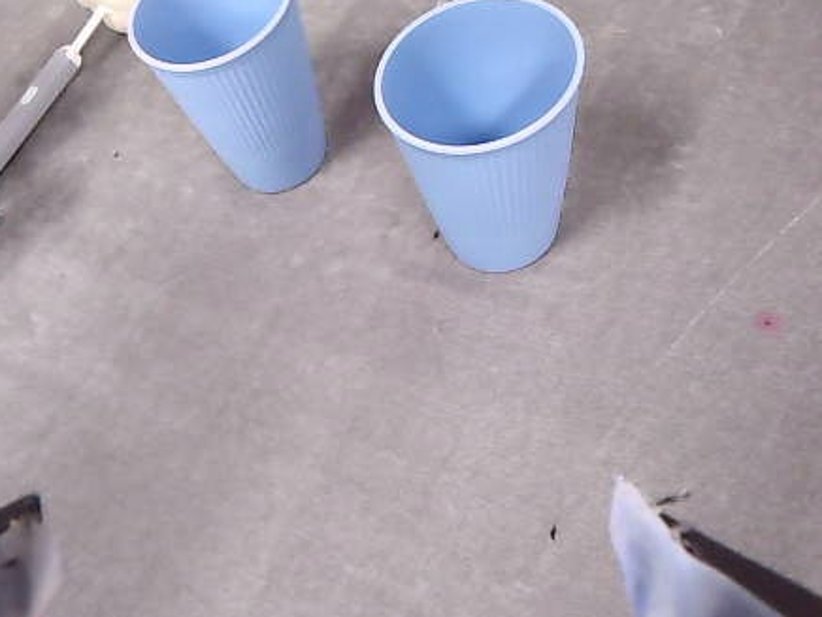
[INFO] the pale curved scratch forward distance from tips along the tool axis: 9.7 inches
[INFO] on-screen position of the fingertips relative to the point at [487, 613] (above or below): above
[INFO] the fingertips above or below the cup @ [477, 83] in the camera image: below
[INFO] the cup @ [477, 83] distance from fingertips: 11.8 inches
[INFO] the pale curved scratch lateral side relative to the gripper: right
